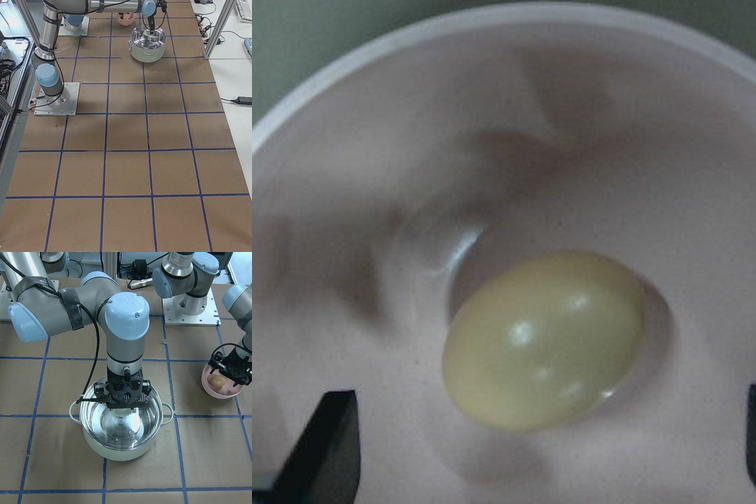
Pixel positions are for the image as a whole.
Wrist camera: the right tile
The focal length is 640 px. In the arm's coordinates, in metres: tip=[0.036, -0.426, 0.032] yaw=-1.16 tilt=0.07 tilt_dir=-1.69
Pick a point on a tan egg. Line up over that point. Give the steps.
Tan egg: at (546, 338)
Where the gripper would land: (547, 401)
Offset right in the image ≈ 0.000 m
Offset up in the image ≈ 0.017 m
Image right, in the arm's axes = (cos(yaw), sin(yaw)) = (cos(-1.16), sin(-1.16)) = (0.399, -0.917)
Image up, in the arm's axes = (-sin(yaw), cos(yaw)) = (0.917, 0.399)
Move = offset right × image right + offset up × image up = 0.000 × (0.399, -0.917) + 0.017 × (0.917, 0.399) = (0.016, 0.007) m
New position = tip + move = (0.036, -0.426) + (0.016, 0.007) = (0.052, -0.419) m
Length of the move = √(0.016² + 0.007²) = 0.017 m
Already lined up (within 0.02 m)? 0.017 < 0.02, so yes
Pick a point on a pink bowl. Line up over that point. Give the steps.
Pink bowl: at (329, 188)
Where the gripper would land: (547, 401)
Offset right in the image ≈ -0.051 m
Offset up in the image ≈ 0.057 m
Image right, in the arm's axes = (cos(yaw), sin(yaw)) = (cos(-1.16), sin(-1.16)) = (0.399, -0.917)
Image up, in the arm's axes = (-sin(yaw), cos(yaw)) = (0.917, 0.399)
Move = offset right × image right + offset up × image up = -0.051 × (0.399, -0.917) + 0.057 × (0.917, 0.399) = (0.032, 0.070) m
New position = tip + move = (0.036, -0.426) + (0.032, 0.070) = (0.068, -0.356) m
Length of the move = √(0.032² + 0.070²) = 0.077 m
Already lined up (within 0.02 m)? 0.077 ≥ 0.02, so no
